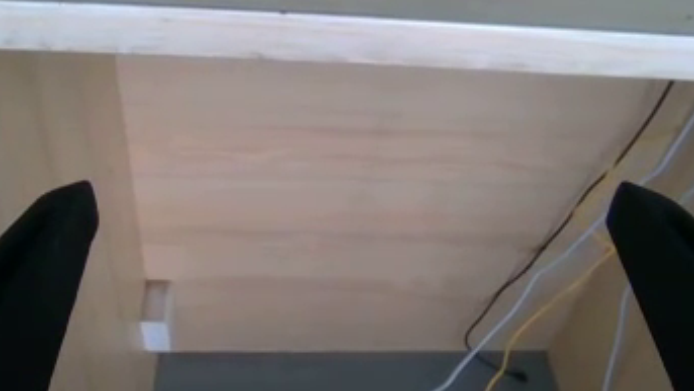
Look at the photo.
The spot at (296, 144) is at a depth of 92.2 centimeters.
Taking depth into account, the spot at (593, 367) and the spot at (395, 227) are 43.5 centimeters apart.
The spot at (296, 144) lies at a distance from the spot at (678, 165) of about 52.0 centimeters.
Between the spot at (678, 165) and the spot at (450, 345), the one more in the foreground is the spot at (678, 165).
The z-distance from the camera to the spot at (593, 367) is 116.0 centimeters.
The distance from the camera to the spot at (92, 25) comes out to 19.4 centimeters.
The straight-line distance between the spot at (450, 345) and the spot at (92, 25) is 117.1 centimeters.
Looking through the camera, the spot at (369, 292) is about 115.3 centimeters away.
